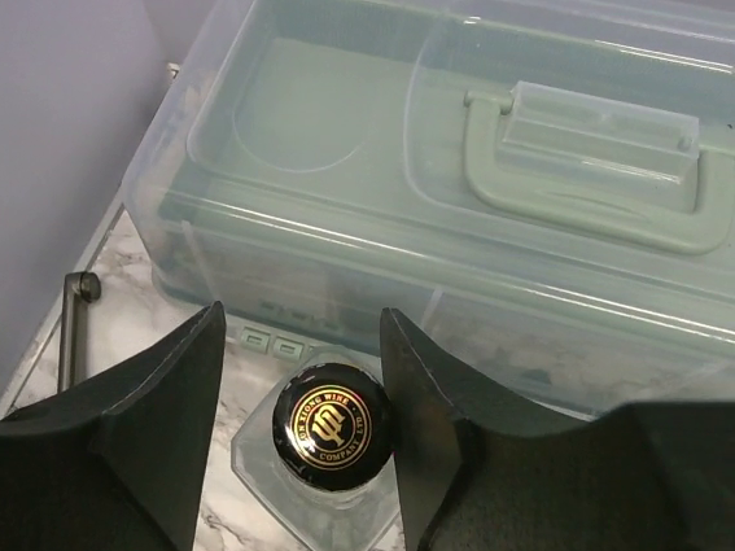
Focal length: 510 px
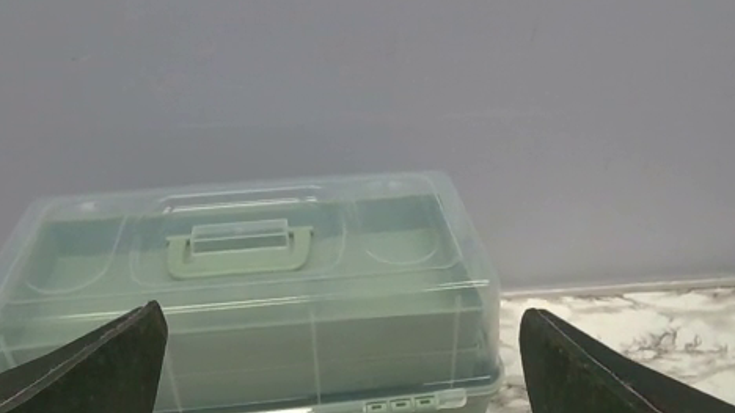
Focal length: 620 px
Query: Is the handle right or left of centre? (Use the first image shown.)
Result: Right.
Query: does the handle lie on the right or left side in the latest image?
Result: Left.
